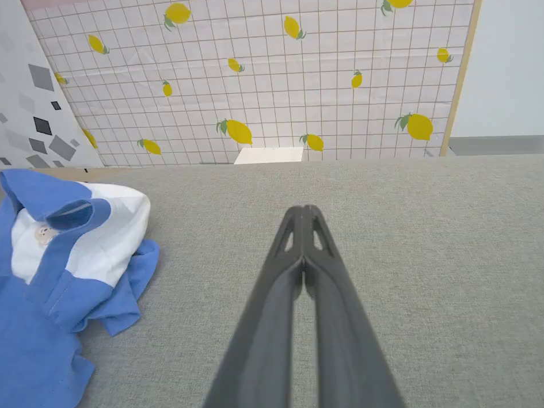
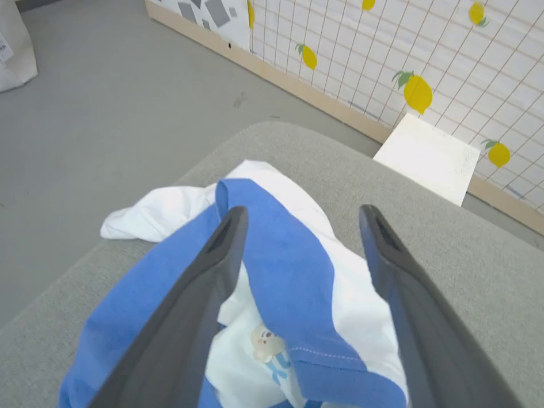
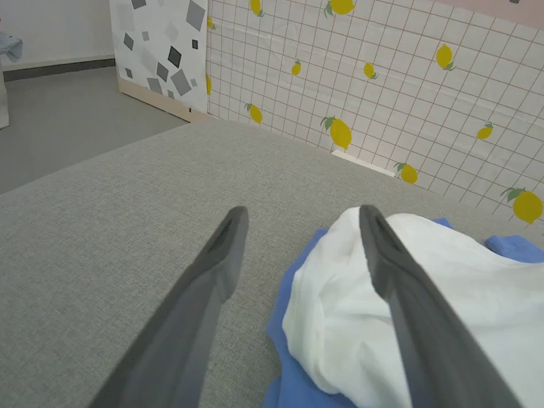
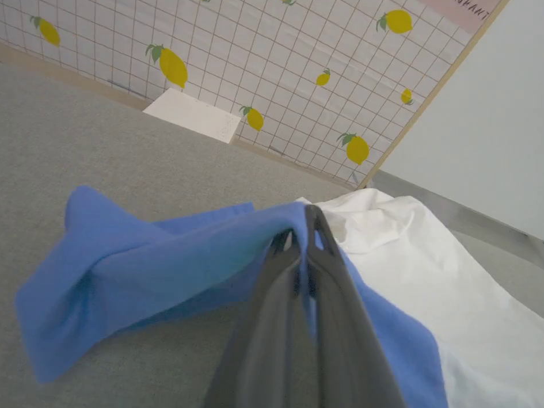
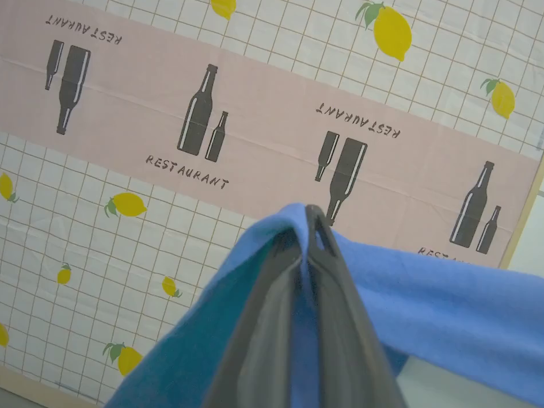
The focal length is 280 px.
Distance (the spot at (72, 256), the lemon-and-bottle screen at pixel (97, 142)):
0.282 metres
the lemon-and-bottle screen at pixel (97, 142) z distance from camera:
0.647 metres
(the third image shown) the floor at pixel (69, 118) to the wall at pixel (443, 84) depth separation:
0.461 metres
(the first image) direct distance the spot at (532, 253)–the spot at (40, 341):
0.432 metres
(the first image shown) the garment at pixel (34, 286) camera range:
0.220 metres
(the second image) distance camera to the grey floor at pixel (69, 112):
0.903 metres
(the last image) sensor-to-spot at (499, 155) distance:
0.536 metres
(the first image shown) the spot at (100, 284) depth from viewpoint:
0.239 metres
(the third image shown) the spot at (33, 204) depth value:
0.292 metres
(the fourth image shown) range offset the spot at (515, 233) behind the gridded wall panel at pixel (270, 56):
0.639 metres
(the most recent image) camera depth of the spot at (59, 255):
0.701 metres
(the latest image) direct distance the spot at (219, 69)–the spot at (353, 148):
0.324 metres
